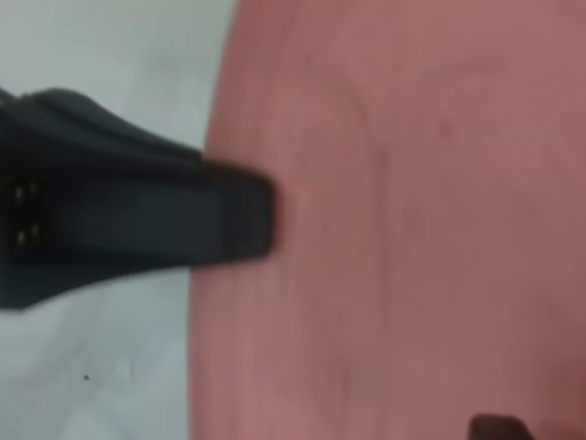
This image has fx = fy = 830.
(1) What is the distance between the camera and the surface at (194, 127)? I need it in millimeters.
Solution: 456 mm
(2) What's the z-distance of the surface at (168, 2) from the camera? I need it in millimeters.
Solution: 505 mm
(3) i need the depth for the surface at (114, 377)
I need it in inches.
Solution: 17.7 in
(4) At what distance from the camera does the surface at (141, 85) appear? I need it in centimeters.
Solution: 50.0 cm
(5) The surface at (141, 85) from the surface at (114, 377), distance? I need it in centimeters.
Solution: 17.3 cm
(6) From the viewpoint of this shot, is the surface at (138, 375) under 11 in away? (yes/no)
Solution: No
